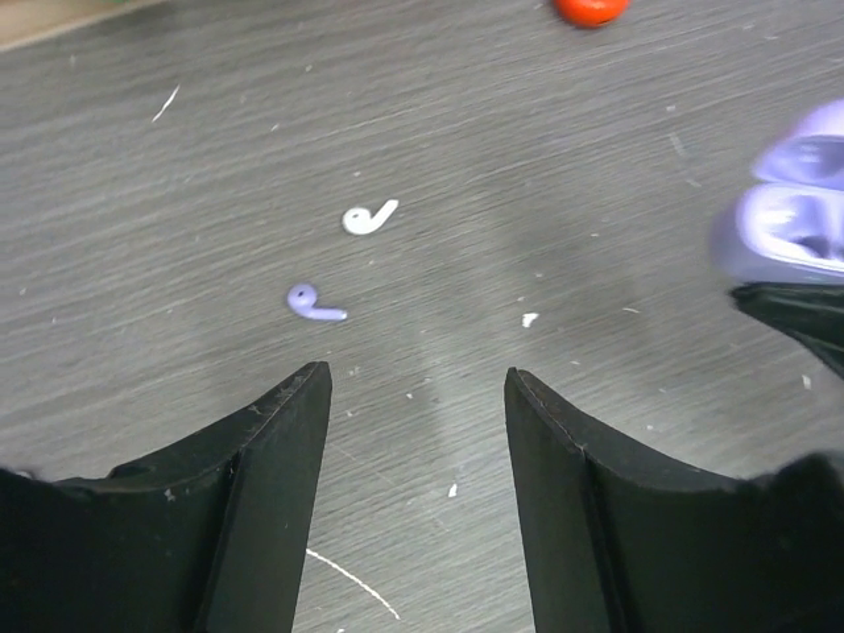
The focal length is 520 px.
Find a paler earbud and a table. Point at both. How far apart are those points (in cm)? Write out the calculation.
Paler earbud: pixel (369, 218), depth ≈ 28.8 cm
Table: pixel (132, 198), depth ≈ 28.0 cm
Gap across the image ≈ 13.0 cm
Depth gap = 28.8 − 28.0 = 0.8 cm
Distance = √(gap across the image² + depth gap²) = √(13.0² + 0.8²) = 13.0 cm
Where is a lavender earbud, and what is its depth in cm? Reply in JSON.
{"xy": [303, 301], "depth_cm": 27.8}
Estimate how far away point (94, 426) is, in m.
0.26
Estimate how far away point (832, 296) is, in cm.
13.6
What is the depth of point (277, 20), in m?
0.30
